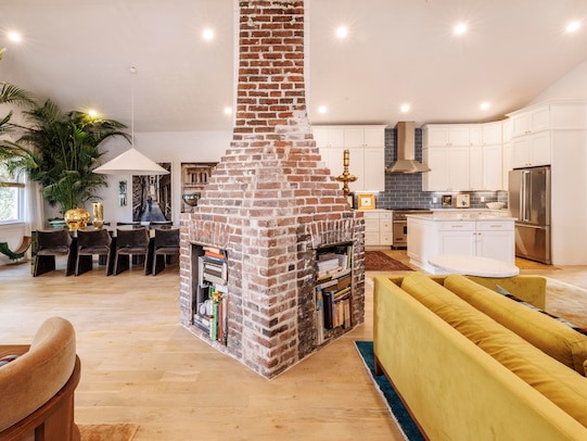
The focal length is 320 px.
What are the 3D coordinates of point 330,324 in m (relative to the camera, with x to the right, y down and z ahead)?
(0.31, 0.86, 2.64)

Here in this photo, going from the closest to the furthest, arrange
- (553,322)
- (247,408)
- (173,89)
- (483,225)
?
(553,322), (247,408), (483,225), (173,89)

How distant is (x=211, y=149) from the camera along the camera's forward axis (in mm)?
7590

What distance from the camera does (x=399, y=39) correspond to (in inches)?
190

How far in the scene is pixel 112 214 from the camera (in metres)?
7.66

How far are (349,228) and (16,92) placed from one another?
15.8 feet

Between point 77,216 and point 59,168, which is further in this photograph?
point 59,168

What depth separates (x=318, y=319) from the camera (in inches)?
101

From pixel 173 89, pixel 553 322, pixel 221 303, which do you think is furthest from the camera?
pixel 173 89

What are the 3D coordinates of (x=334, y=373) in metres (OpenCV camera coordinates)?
(0.29, 1.06, 2.21)

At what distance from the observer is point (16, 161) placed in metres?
5.50

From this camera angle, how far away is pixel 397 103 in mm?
6376

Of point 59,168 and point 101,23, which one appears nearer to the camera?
point 101,23

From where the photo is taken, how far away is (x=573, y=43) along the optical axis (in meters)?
4.75

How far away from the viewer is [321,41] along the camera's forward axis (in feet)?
16.1

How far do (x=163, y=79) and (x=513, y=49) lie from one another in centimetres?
594

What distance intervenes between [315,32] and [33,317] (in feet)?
16.3

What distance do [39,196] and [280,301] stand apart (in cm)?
684

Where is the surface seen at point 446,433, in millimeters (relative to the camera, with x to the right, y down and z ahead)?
(599, 832, 1206)

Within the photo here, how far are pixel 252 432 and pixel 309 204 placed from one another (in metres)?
1.51

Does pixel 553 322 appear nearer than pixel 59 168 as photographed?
Yes

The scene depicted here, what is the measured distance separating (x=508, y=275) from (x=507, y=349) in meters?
1.57

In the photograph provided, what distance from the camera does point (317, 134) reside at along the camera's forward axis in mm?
7128
